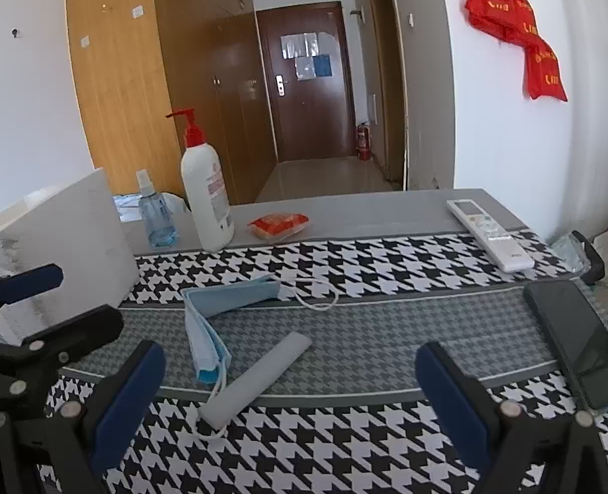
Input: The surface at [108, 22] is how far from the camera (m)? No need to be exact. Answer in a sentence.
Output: Relative to the camera, the surface at [108, 22] sits at a depth of 1.00m.
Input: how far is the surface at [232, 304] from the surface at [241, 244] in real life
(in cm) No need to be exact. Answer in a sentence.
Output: A straight line from the surface at [241, 244] to the surface at [232, 304] would be 15cm long.
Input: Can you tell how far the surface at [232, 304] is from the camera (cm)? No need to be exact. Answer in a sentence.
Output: The estimated depth of the surface at [232, 304] from the camera is 30cm.
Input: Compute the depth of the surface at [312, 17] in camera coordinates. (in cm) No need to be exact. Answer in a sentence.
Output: The distance from the camera to the surface at [312, 17] is 294cm.
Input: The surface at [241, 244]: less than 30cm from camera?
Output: No.
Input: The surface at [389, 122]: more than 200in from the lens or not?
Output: No.
